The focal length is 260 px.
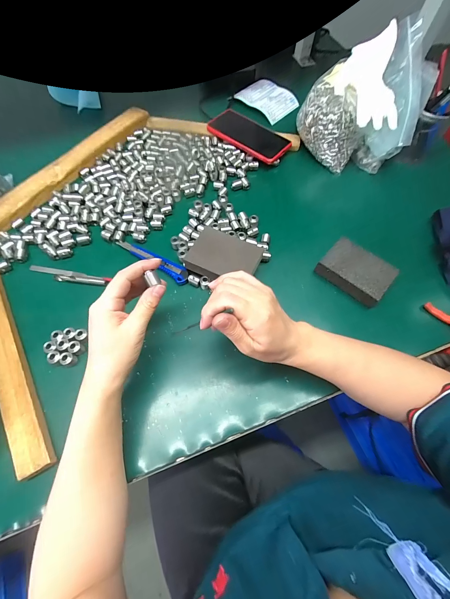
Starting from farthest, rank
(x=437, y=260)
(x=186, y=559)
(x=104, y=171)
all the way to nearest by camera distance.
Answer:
(x=104, y=171) > (x=437, y=260) > (x=186, y=559)

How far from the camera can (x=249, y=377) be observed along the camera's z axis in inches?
13.76

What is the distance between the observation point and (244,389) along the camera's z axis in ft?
1.128

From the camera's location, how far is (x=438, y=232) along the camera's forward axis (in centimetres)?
44.0

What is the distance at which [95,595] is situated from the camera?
0.237 meters

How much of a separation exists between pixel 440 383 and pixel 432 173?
48.9 cm

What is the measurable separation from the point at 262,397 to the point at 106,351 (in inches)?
7.77

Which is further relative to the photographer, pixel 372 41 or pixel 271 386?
pixel 372 41

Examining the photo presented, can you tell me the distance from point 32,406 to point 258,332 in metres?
0.286

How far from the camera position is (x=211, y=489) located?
0.355 metres

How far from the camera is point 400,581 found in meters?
0.155

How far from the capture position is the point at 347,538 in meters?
0.201

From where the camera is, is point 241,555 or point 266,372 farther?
point 266,372

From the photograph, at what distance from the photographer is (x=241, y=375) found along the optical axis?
35.0 centimetres

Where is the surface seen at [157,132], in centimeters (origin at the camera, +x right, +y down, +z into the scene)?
(-13.8, -34.2, 54.2)

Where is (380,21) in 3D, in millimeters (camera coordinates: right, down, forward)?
(253, -451, 429)

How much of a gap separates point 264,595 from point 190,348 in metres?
0.243

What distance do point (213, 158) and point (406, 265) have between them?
428 mm

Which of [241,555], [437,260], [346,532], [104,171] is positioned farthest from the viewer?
[104,171]

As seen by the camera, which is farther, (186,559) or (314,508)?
(186,559)

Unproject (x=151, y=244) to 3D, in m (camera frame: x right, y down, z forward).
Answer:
(-0.121, -0.091, 0.438)

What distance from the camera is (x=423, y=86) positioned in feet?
1.398

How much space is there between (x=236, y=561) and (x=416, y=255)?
53.0 cm
